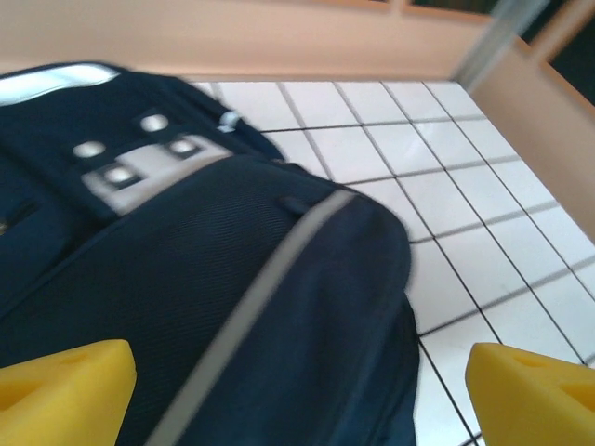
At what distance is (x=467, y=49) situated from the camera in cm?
69.9

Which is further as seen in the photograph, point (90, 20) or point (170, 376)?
point (90, 20)

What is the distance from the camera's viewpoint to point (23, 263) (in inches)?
7.96

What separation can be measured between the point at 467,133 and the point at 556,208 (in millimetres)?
187

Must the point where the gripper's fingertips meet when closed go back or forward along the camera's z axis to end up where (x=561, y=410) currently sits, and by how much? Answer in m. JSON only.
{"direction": "back", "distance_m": 0.031}

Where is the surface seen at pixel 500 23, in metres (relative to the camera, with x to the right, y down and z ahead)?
(0.373, -0.367, 0.662)

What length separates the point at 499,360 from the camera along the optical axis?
80mm

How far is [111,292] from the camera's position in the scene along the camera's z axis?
187mm

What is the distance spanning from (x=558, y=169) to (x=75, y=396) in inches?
30.08

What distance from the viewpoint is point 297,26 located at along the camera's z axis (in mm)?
516

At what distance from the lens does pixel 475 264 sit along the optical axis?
46.3 cm

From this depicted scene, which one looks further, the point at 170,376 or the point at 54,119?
the point at 54,119

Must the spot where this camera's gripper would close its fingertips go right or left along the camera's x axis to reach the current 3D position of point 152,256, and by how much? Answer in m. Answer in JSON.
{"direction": "left", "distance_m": 0.079}

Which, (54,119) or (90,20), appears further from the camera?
(90,20)

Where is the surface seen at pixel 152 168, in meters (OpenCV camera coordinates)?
(-0.105, -0.041, 0.268)

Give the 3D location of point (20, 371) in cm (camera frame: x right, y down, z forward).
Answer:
(-5.6, 3.0, 7.4)

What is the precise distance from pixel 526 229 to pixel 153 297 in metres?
0.54

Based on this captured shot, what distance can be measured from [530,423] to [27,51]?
532 millimetres

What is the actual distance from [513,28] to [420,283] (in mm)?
548

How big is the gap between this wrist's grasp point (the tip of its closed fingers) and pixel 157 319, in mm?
111

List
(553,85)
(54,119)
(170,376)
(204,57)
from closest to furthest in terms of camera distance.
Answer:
(170,376), (54,119), (204,57), (553,85)

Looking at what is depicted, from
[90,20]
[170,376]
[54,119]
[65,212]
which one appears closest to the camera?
[170,376]

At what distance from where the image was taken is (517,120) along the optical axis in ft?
2.25

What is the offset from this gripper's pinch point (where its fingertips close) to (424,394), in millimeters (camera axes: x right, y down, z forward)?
(120, 126, 252)

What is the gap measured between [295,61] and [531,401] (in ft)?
1.86

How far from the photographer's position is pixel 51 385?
0.07m

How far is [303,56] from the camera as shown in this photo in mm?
559
